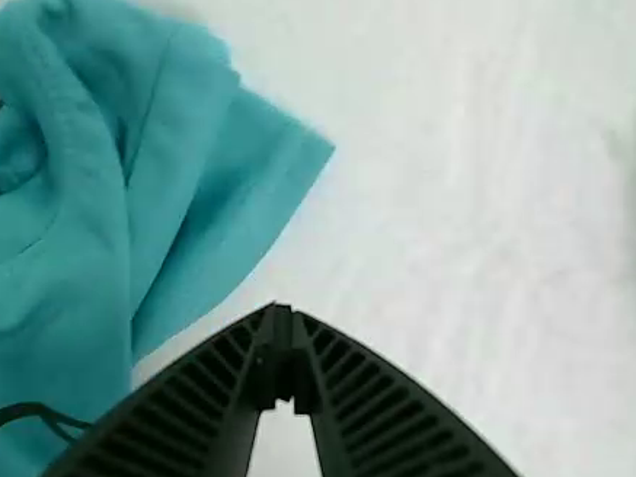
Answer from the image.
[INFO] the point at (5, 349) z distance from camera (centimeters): 19
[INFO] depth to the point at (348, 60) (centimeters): 19
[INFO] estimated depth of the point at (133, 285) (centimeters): 19
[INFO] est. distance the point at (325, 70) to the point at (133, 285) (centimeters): 8
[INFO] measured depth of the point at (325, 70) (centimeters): 19
